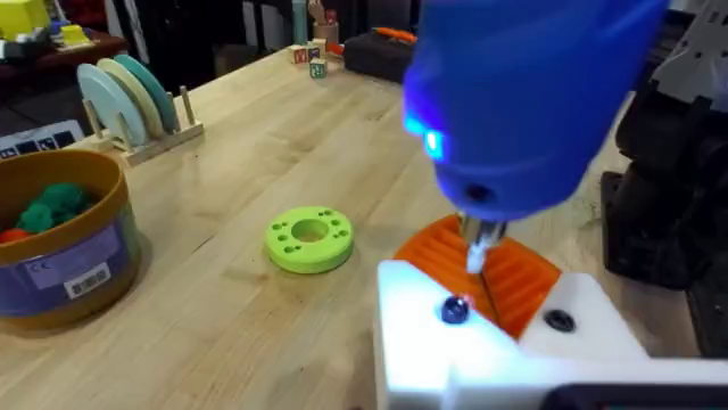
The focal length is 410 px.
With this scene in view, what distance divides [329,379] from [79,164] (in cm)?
30.3

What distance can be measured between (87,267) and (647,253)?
19.57 inches

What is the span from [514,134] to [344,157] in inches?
20.11

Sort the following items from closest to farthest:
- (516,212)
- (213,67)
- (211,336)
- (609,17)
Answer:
(609,17) < (516,212) < (211,336) < (213,67)

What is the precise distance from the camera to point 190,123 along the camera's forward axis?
2.029 feet

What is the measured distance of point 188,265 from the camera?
400 millimetres

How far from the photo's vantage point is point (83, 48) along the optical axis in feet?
4.421

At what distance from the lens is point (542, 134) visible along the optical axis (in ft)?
0.244

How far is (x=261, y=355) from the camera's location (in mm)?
323

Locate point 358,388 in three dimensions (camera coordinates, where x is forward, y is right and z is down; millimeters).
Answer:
(303, -1, 131)

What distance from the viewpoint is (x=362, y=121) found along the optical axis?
2.223 ft

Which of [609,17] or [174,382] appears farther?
[174,382]

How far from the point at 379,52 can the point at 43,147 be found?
1.221m

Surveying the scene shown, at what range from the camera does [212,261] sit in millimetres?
407

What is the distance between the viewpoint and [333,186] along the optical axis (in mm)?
519

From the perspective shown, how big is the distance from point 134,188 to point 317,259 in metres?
0.276

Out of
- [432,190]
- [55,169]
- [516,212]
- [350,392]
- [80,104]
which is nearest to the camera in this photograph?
[516,212]

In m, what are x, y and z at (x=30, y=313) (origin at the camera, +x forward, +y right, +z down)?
(0.312, -0.249, 0.079)

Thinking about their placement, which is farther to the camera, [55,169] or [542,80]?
[55,169]

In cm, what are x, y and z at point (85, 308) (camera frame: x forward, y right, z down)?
(33.5, -22.3, 8.0)

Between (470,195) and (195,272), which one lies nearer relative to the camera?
(470,195)

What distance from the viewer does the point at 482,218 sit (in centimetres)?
9.5

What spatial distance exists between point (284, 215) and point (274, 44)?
270.3 cm
